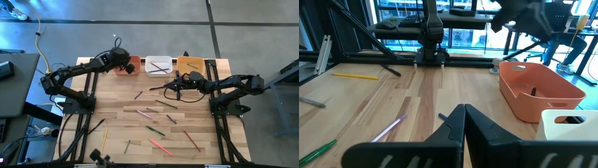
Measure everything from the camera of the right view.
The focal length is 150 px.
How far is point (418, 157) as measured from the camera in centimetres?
3.6

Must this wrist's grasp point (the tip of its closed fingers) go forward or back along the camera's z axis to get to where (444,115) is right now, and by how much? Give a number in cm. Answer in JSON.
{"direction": "forward", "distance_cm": 25.0}

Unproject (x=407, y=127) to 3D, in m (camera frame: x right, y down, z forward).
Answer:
(-0.093, 0.092, 0.320)

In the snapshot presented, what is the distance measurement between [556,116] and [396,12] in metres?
3.628

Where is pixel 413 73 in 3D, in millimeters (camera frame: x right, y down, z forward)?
(-136, -40, 548)

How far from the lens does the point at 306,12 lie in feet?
7.248

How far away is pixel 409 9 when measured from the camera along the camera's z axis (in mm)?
3174

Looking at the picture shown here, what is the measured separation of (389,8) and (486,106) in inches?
139.12

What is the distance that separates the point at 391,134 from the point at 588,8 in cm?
409.7

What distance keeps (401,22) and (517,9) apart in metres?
0.843

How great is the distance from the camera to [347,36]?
2442 millimetres

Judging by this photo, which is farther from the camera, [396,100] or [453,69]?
[453,69]

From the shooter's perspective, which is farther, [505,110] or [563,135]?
[505,110]

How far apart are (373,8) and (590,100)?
4041 mm

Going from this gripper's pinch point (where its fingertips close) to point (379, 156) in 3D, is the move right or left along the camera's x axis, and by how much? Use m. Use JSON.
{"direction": "left", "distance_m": 0.028}

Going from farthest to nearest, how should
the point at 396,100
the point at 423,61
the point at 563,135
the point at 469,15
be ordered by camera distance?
the point at 469,15 → the point at 423,61 → the point at 396,100 → the point at 563,135

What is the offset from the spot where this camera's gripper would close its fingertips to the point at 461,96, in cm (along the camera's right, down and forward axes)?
(1.6, 1.7, 32.1)

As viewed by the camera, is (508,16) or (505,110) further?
(505,110)

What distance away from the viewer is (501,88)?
1.501 ft

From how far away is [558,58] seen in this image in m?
3.018

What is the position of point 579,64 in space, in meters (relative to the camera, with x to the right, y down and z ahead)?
(2.318, -0.347, 2.723)

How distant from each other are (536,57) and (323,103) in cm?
353.9

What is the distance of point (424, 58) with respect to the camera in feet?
2.020

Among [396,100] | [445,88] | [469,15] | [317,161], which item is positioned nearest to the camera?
[317,161]

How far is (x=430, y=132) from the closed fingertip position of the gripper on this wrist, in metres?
0.223

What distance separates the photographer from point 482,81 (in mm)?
519

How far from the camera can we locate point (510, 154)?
0.134 ft
